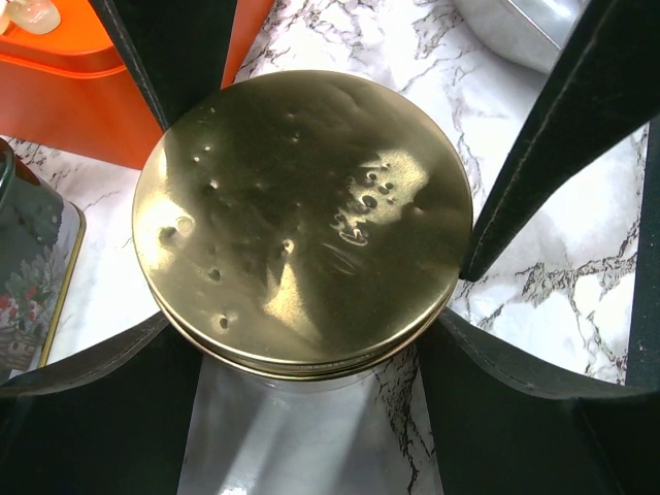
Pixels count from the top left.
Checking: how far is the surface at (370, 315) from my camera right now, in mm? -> 85
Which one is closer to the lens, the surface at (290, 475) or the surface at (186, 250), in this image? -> surface at (186, 250)
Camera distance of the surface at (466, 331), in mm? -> 103
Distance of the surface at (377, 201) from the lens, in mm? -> 95
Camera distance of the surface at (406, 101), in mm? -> 108
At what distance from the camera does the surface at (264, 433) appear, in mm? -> 136
